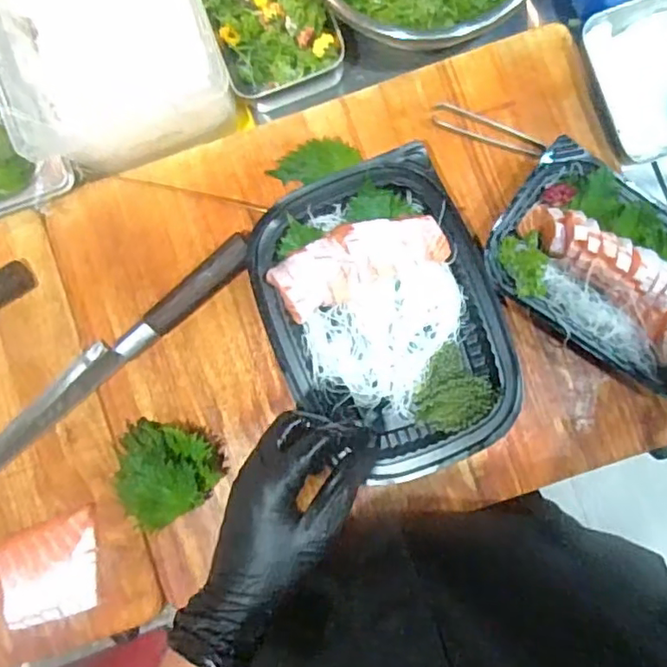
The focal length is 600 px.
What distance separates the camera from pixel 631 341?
47.7cm

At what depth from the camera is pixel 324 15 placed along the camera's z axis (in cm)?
52.7

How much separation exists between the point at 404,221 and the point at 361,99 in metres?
0.122

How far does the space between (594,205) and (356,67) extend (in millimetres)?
266

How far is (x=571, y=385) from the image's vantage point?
495 mm

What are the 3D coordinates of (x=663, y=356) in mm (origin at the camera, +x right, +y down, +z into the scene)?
(273, 19, 469)

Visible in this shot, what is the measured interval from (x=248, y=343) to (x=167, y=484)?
133 millimetres

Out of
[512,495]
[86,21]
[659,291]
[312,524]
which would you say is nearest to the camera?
[312,524]

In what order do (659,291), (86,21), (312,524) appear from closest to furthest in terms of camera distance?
(312,524) < (659,291) < (86,21)

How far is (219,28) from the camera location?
1.774 ft

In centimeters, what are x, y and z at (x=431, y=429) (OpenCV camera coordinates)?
(8.4, 8.1, 50.2)

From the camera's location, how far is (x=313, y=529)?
0.393 meters

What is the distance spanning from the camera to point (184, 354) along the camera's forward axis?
1.759ft

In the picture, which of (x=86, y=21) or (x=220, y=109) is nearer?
(x=220, y=109)

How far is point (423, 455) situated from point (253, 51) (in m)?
0.392

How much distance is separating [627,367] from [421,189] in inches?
8.92

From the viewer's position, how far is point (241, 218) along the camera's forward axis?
534 millimetres

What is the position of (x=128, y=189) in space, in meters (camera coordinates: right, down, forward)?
(-0.177, -0.126, 0.540)

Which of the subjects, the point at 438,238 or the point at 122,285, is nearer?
the point at 438,238

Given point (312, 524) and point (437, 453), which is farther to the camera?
point (437, 453)

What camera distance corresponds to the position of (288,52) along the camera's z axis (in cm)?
54.5

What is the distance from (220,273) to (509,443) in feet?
0.937

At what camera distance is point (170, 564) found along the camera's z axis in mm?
538
